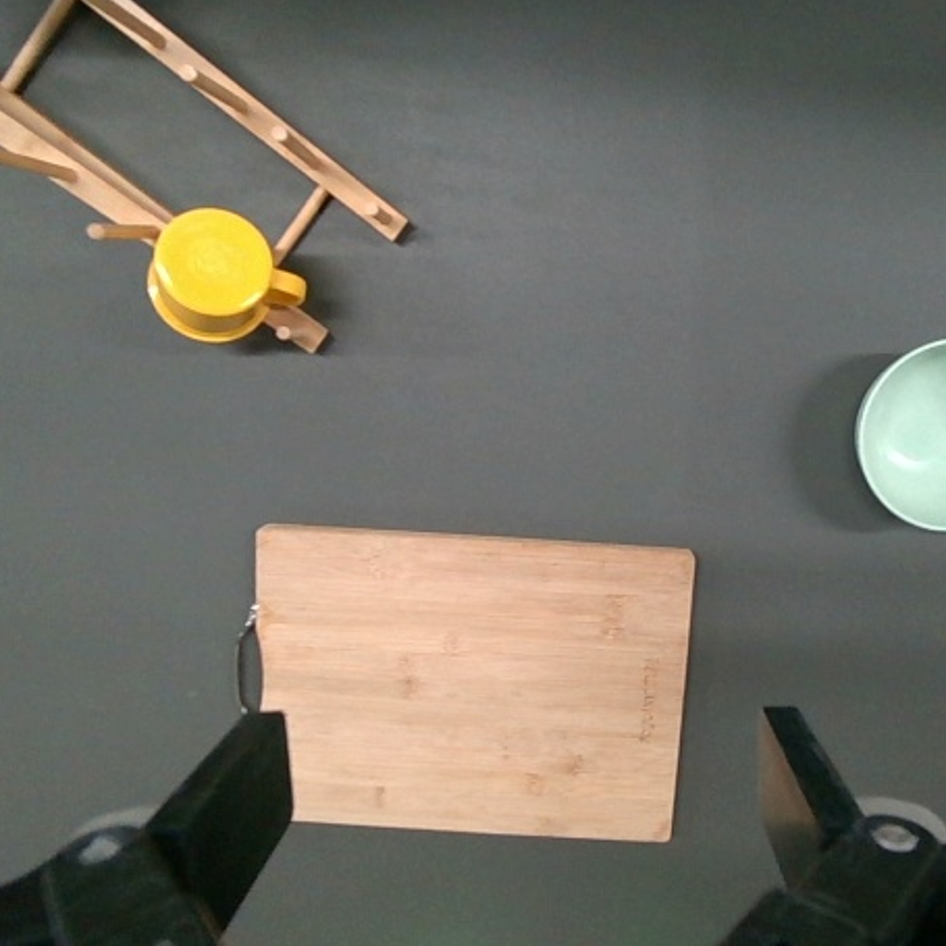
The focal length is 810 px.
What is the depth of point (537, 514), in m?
0.615
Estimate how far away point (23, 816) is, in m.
0.649
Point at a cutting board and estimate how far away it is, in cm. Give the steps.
Location: (468, 685)
Edges: (263, 671), (682, 697)
Size in pixels = sqrt((682 - 263)^2 + (697 - 671)^2) = 420 px
Actual size ≈ 32.6 cm
Distance from the camera = focal length * actual size / size in pixels = 810 * 32.6 / 420 = 62.9 cm
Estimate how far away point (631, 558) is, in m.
0.606
